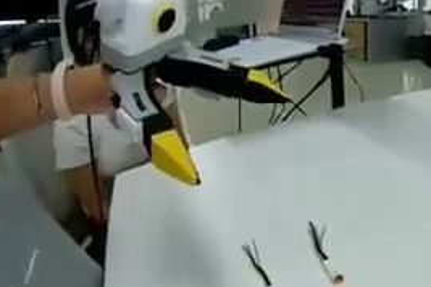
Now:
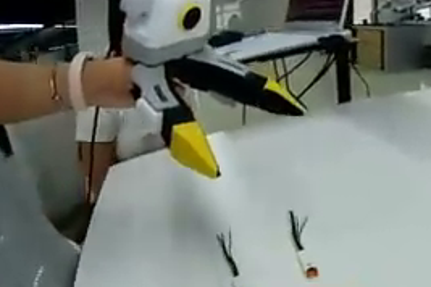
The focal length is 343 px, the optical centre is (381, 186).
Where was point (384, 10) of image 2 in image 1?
[367, 1]
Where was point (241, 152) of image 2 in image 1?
[246, 160]
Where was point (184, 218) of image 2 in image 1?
[206, 232]
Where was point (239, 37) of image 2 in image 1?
[235, 41]
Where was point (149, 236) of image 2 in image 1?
[173, 248]
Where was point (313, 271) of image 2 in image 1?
[340, 278]
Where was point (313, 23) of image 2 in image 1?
[311, 29]
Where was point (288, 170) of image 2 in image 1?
[298, 179]
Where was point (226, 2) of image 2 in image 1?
out of view
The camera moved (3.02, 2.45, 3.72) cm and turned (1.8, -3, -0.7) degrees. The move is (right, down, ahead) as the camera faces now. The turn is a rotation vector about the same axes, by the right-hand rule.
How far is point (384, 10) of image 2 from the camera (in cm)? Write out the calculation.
Match in image 1: (367, 1)
Lens distortion: too large to triangulate
Estimated depth ≈ 457.5 cm
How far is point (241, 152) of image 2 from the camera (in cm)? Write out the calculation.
Match in image 1: (246, 160)
Lens distortion: too large to triangulate
Estimated depth ≈ 49.6 cm
